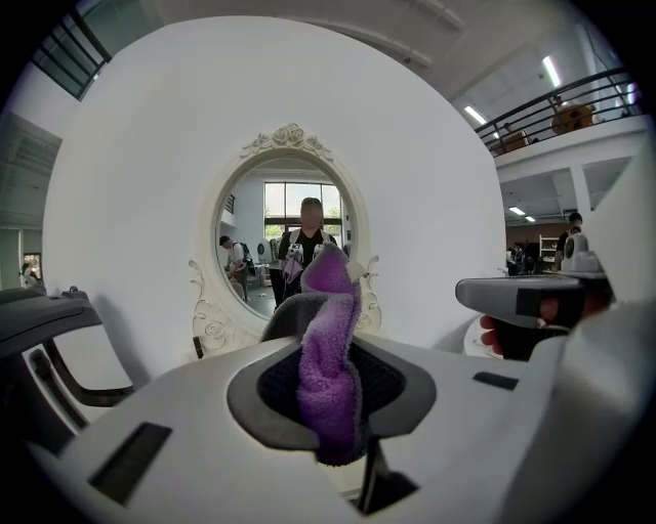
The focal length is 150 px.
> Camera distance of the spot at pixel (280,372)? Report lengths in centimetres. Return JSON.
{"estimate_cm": 6.9}
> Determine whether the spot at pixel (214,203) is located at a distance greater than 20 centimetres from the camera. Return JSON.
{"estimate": true}
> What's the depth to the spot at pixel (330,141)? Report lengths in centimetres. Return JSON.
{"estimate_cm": 45.4}
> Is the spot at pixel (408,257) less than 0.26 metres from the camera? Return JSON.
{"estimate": false}
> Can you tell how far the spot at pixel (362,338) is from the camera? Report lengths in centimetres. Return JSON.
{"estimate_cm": 9.6}
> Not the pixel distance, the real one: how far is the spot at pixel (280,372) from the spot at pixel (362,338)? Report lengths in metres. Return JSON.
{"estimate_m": 0.056}
